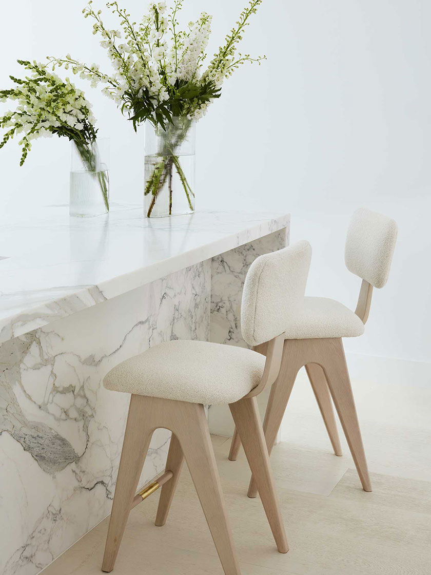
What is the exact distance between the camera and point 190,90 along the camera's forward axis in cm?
210

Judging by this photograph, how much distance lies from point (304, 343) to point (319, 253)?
4.43 ft

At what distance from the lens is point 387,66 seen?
313 centimetres

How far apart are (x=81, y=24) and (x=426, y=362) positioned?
2.50m

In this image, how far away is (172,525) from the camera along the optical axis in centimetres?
201

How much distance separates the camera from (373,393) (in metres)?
3.19

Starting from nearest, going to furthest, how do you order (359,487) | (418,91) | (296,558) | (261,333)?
(261,333) < (296,558) < (359,487) < (418,91)

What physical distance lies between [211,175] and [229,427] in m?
1.39

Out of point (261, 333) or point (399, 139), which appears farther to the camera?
point (399, 139)

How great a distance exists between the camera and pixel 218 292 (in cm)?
261

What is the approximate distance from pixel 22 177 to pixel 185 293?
1928mm

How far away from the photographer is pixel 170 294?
2.31m

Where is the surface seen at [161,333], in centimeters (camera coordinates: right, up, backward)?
(-18, -15, -228)

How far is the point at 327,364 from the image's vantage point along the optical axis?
84.4 inches

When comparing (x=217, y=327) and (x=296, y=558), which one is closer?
(x=296, y=558)

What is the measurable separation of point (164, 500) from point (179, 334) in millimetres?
620

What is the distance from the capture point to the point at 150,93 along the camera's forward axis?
82.3 inches

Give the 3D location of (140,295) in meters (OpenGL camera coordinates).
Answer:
(-0.23, -0.02, -2.12)

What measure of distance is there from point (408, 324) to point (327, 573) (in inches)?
67.8

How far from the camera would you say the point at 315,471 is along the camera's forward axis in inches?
94.0

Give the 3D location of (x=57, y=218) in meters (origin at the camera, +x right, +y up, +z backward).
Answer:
(-0.51, 0.22, -2.20)

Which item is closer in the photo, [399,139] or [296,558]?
[296,558]

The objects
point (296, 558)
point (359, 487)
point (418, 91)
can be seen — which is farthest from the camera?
point (418, 91)
